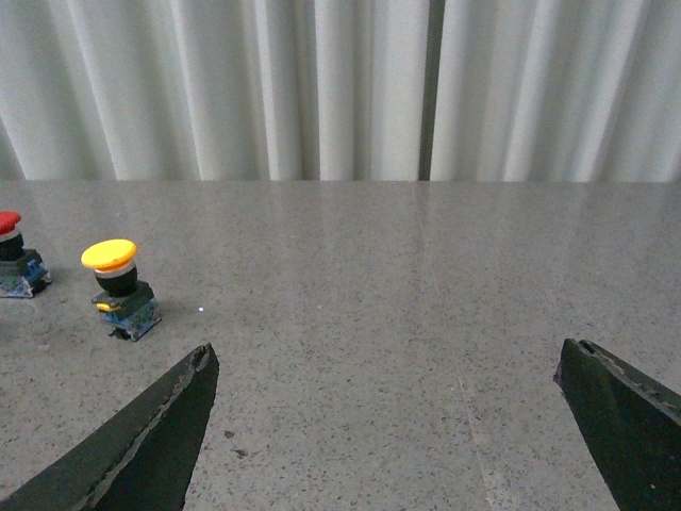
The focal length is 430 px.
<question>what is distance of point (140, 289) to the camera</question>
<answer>34 cm</answer>
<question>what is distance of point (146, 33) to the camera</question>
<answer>62 cm</answer>
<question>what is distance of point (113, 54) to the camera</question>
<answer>61 cm</answer>
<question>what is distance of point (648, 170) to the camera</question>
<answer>68 cm</answer>
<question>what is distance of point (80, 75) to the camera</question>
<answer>64 cm</answer>
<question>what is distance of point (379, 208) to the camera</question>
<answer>58 cm</answer>
